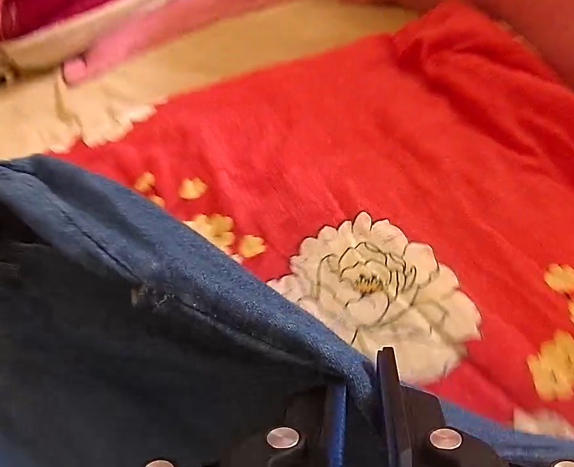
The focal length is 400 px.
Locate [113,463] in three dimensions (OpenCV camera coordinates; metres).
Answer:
(-0.079, 0.093, 0.138)

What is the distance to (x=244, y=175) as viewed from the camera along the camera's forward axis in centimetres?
27.9

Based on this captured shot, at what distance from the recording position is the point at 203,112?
0.334 m

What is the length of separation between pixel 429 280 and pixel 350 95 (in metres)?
0.205

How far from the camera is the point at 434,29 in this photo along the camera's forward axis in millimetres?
371

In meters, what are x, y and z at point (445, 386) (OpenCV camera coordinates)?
(0.073, 0.072, 0.168)

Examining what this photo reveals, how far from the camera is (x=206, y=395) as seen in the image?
0.145 m

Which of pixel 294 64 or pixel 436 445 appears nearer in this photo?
pixel 436 445

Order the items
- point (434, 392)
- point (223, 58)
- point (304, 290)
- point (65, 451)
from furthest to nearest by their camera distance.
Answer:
1. point (223, 58)
2. point (304, 290)
3. point (434, 392)
4. point (65, 451)

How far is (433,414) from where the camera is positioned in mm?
76

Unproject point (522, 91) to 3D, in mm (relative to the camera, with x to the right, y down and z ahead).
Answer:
(201, -131, 294)

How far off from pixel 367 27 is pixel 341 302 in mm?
460

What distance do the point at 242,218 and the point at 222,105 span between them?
135 millimetres

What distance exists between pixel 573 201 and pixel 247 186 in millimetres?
239

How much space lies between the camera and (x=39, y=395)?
0.151m

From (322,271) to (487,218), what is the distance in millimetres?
116

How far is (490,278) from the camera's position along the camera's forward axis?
0.676 ft

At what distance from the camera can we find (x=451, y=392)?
16.5 cm

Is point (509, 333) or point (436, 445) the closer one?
point (436, 445)

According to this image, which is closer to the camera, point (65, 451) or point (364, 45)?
point (65, 451)

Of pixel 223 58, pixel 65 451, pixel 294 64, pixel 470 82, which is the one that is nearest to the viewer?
pixel 65 451

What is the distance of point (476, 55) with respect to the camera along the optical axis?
1.107ft

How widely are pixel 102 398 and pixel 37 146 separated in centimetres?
35.8
